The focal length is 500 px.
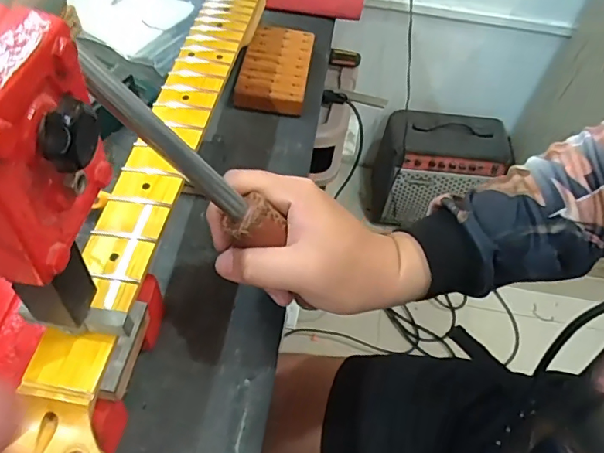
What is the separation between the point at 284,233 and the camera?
0.326 metres

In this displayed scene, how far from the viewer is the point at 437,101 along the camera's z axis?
130.7 cm

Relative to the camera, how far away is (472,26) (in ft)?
3.733

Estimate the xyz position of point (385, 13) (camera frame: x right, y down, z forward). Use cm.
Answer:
(18.8, -48.3, 113.9)

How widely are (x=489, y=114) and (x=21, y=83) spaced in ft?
4.292

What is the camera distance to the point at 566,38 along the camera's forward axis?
1.122 meters

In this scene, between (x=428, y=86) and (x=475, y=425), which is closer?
(x=475, y=425)

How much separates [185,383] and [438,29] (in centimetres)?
105.9

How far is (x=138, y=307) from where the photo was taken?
0.315m

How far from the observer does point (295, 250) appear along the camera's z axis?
12.39 inches

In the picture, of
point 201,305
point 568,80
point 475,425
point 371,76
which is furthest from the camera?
point 371,76

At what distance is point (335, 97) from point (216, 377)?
2.482 feet

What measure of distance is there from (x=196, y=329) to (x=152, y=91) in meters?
0.279

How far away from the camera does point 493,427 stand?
1.413ft

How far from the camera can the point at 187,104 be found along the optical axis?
0.409m

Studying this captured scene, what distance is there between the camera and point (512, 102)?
4.145ft

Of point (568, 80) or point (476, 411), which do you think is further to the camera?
point (568, 80)

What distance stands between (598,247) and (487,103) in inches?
39.58

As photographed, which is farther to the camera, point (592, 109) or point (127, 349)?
point (592, 109)

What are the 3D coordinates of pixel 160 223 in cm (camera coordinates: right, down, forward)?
(-9.7, -0.2, 33.7)

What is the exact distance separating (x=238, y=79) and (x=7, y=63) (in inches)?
15.76

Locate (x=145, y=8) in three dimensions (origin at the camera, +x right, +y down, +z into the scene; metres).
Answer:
(-0.199, -0.276, 0.623)

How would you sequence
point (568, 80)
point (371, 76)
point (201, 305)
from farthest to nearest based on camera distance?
1. point (371, 76)
2. point (568, 80)
3. point (201, 305)
